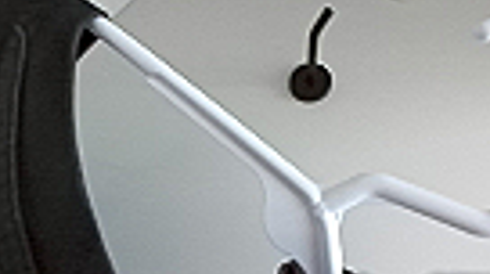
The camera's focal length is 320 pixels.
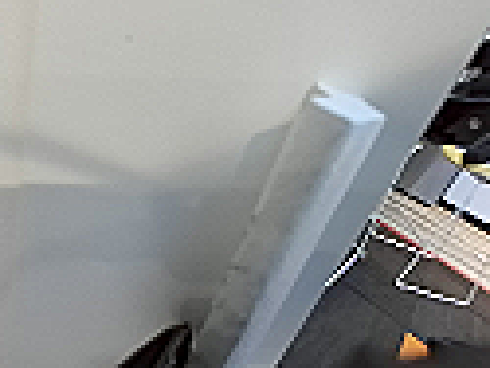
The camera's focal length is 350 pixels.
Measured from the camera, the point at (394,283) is 2029 mm away.
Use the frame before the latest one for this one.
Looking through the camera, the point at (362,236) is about 277 mm away.
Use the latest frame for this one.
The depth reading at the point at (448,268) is 2455 mm.
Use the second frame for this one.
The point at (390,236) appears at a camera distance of 2544 mm.
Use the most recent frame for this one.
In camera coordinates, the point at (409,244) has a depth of 2556 mm.
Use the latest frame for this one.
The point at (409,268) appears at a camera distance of 2235 mm.
